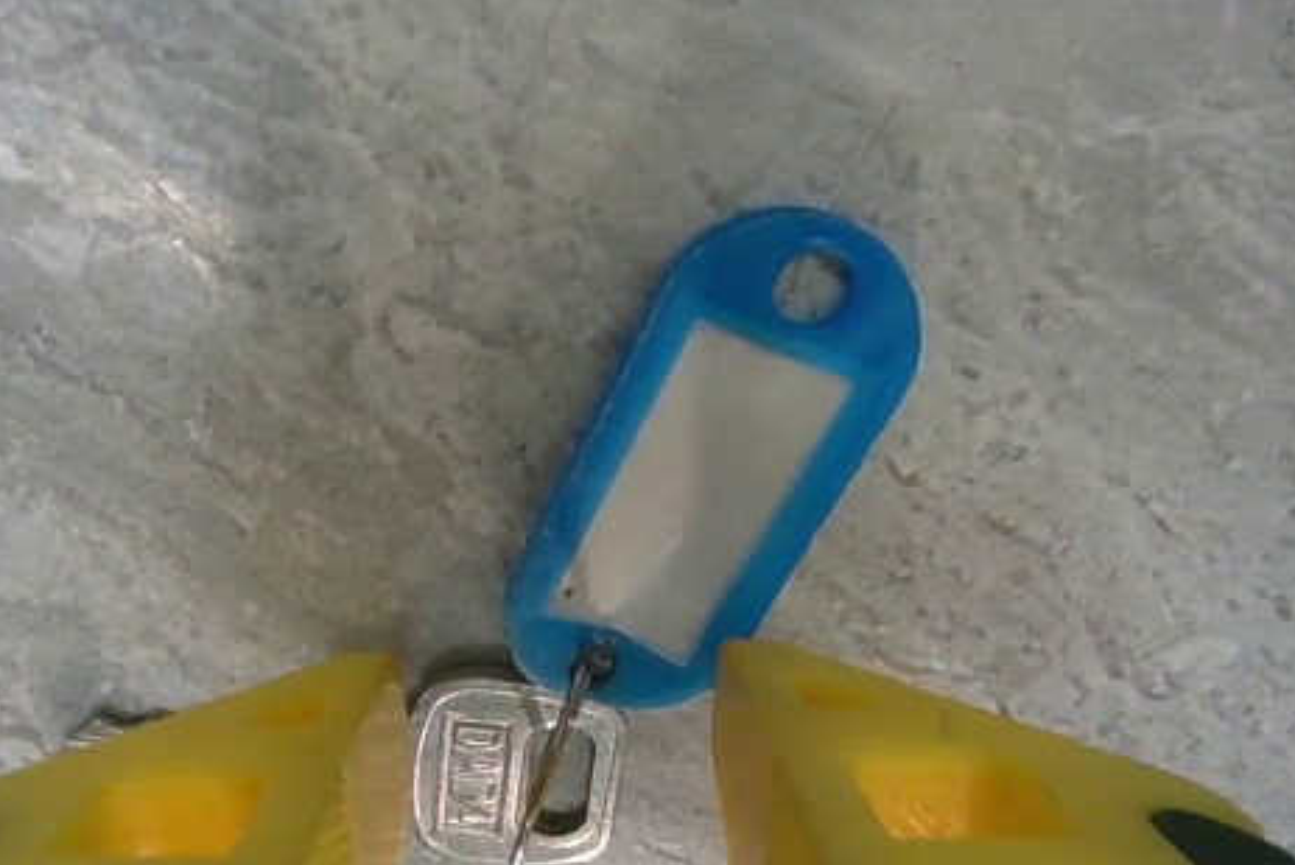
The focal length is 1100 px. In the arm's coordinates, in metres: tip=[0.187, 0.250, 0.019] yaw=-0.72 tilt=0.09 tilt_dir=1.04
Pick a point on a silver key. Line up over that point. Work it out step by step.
Silver key: pixel (493, 785)
Where the gripper would land: (564, 657)
Offset right in the picture ≈ -0.008 m
Offset up in the picture ≈ -0.017 m
Picture right, in the arm's axes = (cos(yaw), sin(yaw)) = (cos(-0.72), sin(-0.72)) = (0.752, -0.659)
Picture up, in the arm's axes = (-sin(yaw), cos(yaw)) = (0.659, 0.752)
Move = offset right × picture right + offset up × picture up = -0.008 × (0.752, -0.659) + (-0.017) × (0.659, 0.752) = (-0.017, -0.008) m
Goal = tip + move = (0.187, 0.250) + (-0.017, -0.008) = (0.170, 0.242) m
Length of the move = √((-0.017)² + (-0.008)²) = 0.019 m
Already lined up (within 0.02 m)? 0.019 < 0.02, so yes
